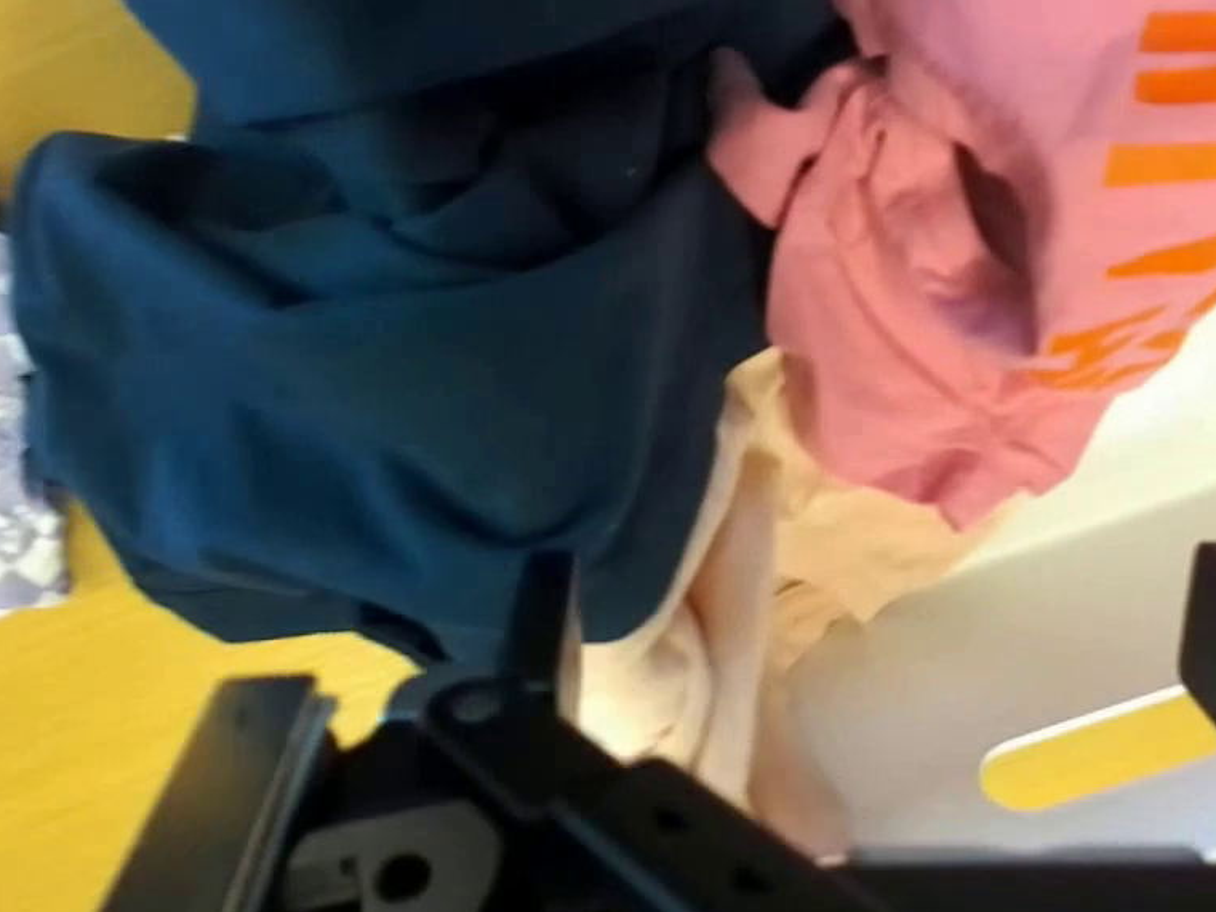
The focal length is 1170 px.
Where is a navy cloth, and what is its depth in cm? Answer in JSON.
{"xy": [388, 303], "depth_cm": 23.5}
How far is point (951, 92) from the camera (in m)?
0.292
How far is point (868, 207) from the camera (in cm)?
33.1
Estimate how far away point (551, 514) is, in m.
0.243
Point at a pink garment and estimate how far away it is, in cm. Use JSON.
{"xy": [1149, 63], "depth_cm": 25.6}
